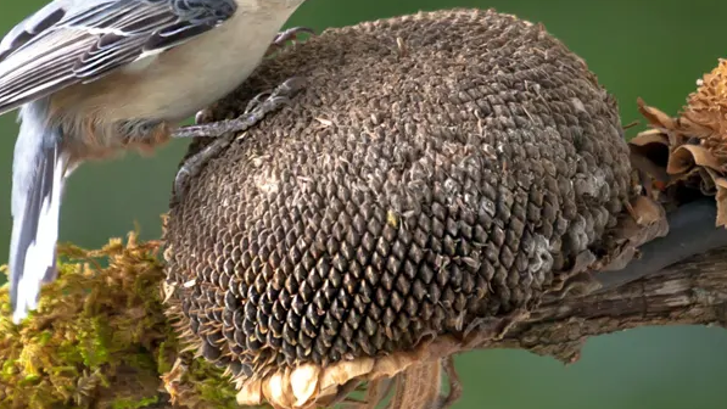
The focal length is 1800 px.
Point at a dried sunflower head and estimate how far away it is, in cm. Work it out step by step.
Location: (395, 216)
Opposite edges: (200, 352), (594, 79)
Size in the image = √((594 - 200)² + (352 - 79)²) = 479 px
Actual size ≈ 12.8 cm
Depth = focal length × actual size / size in the image = 1800 × 12.8 / 479 = 48.1 cm
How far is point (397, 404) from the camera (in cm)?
51.4
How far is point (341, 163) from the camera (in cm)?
47.4
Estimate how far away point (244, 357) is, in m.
0.482
